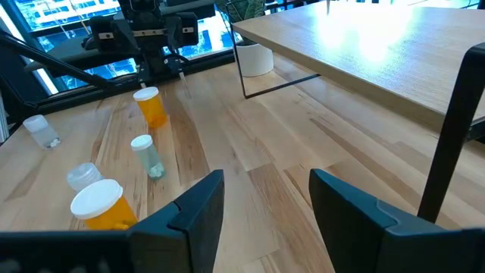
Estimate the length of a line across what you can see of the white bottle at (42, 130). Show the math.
Real size ≈ 3.5 cm
Endpoints: (33, 138), (49, 126)
Size in the image = √((49 − 33)² + (138 − 126)²) = 20 px
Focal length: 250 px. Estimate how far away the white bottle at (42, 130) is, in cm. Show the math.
Depth = focal length × real size ÷ size in the image = 250 × 3.5 ÷ 20 = 43.8 cm
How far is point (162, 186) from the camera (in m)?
0.33
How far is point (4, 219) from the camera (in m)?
0.33
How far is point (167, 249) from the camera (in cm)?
4.7
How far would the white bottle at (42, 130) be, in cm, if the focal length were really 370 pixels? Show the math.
Depth = focal length × real size ÷ size in the image = 370 × 3.5 ÷ 20 = 64.8 cm
